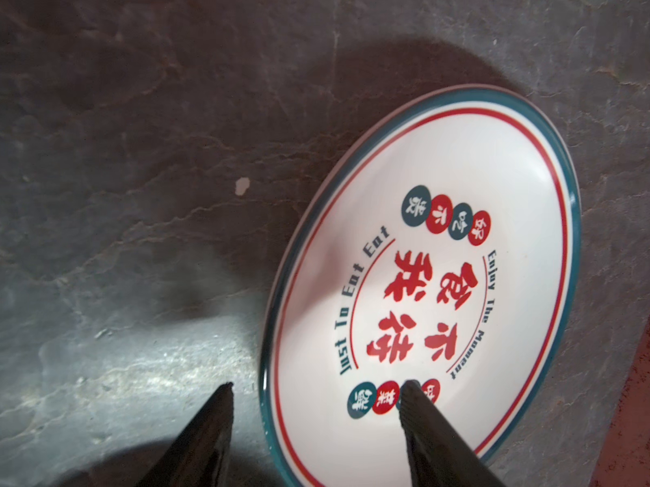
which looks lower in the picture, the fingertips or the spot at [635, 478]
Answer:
the spot at [635, 478]
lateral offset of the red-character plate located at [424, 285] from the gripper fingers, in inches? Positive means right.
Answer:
+2.3
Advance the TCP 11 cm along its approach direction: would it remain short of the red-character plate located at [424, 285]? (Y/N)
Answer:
N
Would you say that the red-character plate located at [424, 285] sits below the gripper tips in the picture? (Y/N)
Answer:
N
